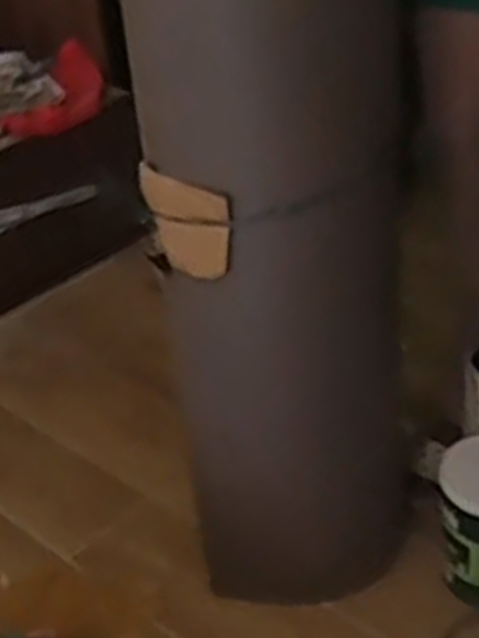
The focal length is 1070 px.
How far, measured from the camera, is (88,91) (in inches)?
96.97

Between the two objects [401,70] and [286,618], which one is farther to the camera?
[286,618]

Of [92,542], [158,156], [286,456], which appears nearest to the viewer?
[158,156]

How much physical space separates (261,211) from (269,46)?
20.6cm

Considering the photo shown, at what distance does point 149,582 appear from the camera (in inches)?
67.83

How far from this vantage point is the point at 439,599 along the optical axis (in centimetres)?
164.9

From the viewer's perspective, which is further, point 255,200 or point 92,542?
point 92,542

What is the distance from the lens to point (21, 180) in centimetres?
253.9

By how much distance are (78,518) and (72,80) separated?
1075 mm

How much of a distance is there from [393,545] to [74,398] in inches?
29.58

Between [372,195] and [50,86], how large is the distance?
1159 mm

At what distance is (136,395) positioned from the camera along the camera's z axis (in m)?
2.059

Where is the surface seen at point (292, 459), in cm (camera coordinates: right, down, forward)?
(8.0, 21.3, 161.4)

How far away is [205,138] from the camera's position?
4.444ft

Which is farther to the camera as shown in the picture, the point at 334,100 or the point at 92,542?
the point at 92,542

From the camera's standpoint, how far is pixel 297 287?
1525 mm

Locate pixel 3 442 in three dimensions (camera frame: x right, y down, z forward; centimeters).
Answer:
(-47.0, 24.6, 210.3)

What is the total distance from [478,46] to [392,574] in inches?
31.80

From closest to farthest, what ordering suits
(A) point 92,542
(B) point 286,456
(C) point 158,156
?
(C) point 158,156 → (B) point 286,456 → (A) point 92,542

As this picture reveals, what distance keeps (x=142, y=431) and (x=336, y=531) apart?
18.79 inches

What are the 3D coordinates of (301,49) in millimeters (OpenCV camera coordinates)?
(77, -339, 1361)

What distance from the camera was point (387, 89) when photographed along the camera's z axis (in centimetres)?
146.4

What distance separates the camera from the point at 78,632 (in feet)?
5.183
